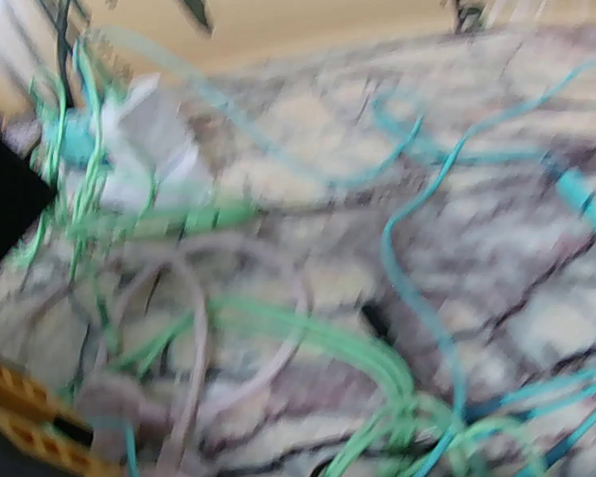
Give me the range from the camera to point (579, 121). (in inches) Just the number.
12.5

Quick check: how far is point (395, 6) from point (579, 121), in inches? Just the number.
9.6

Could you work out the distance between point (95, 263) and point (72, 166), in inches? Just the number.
3.8

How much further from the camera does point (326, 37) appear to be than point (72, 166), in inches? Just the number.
4.7

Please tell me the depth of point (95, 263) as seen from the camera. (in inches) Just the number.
14.7

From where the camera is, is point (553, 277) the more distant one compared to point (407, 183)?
no

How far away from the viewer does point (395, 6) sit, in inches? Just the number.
19.3

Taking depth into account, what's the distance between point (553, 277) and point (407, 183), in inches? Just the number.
4.4

